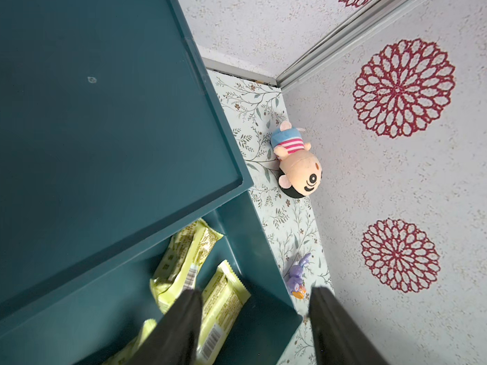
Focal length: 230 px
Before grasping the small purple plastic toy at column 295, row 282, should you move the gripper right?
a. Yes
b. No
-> a
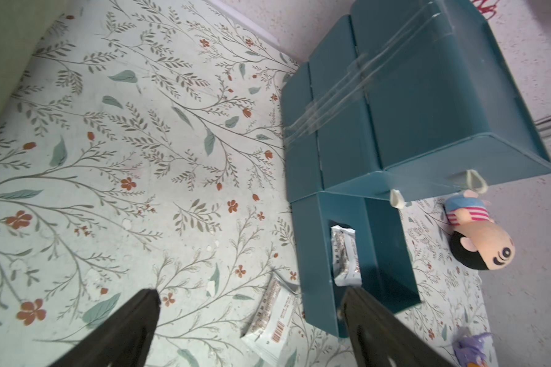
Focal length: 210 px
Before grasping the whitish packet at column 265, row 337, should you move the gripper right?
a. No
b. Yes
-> b
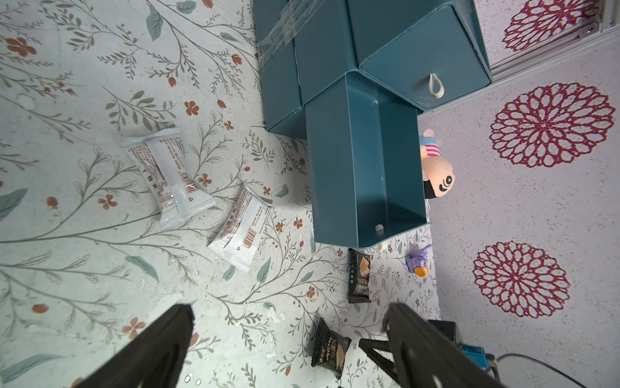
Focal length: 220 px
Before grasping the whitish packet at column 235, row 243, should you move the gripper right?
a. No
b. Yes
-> a
